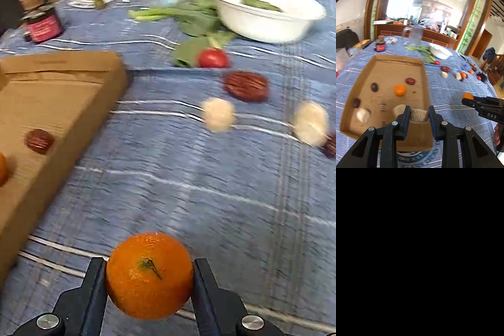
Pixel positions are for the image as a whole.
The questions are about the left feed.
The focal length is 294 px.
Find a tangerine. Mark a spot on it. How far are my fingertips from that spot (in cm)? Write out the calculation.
Where the fingertips would meet: at (148, 270), depth ≈ 12.9 cm
Tangerine: at (149, 274), depth ≈ 10.1 cm
Ahead = object depth - fingertip depth = 10.1 - 12.9 = -2.8 cm
Right of the fingertips ≈ 0.0 cm
Down from the fingertips ≈ -0.6 cm
Total distance = √(ahead² + right² + down²) = √((-2.8)² + 0.0² + (-0.6)²) = 2.9 cm
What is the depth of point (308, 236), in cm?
17.0
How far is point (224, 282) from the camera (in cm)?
16.6
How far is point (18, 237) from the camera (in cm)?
19.7
